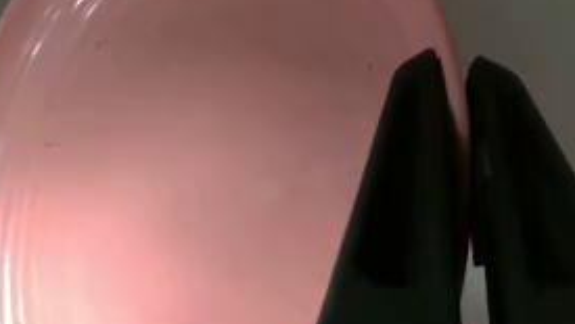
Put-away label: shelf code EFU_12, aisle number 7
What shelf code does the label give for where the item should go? EFU_12
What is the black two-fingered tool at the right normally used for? It is used to grip and hold objects so they can be picked up or moved.
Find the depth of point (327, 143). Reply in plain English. Depth: 14.6 cm.
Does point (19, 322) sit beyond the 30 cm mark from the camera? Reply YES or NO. NO
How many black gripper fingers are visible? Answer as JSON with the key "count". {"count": 2}
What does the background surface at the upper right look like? A plain grey surface
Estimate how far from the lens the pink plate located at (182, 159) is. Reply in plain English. Roughly 17.3 cm from the viewpoint.
